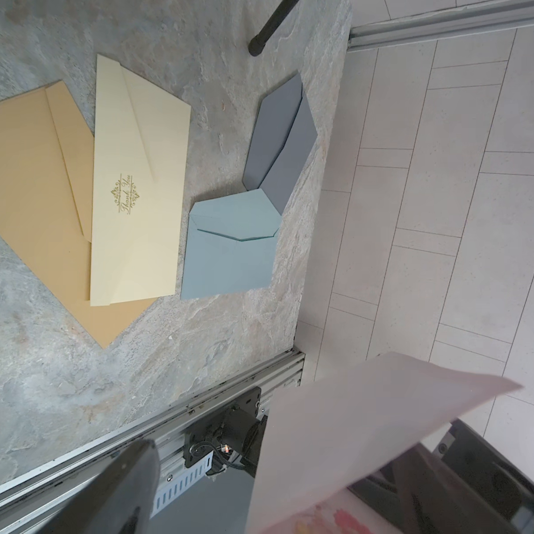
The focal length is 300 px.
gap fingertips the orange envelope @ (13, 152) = 11.4 in
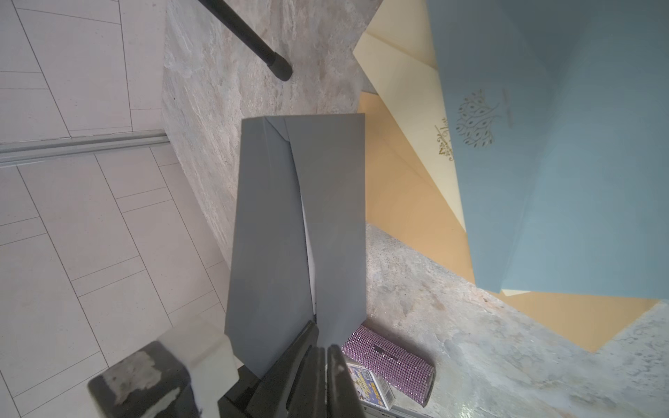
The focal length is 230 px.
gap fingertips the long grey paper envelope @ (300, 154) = 4.4 in
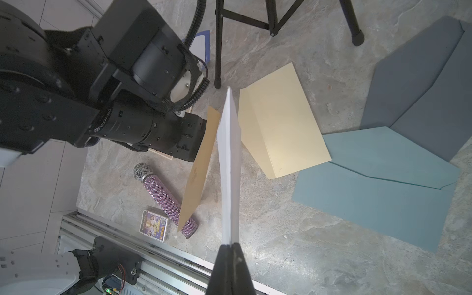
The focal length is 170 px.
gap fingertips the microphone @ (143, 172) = 16.7 in
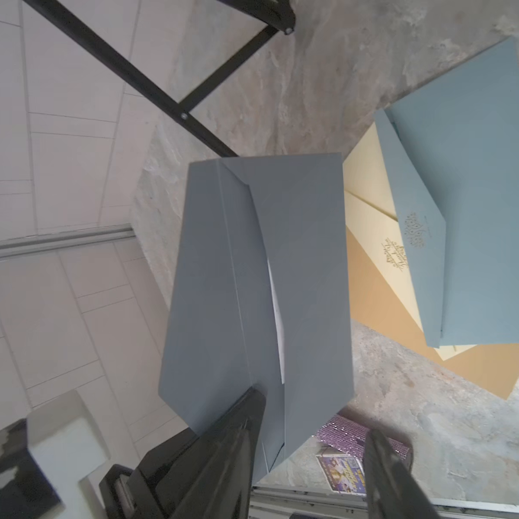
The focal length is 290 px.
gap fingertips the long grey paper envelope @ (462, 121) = 10.5 in
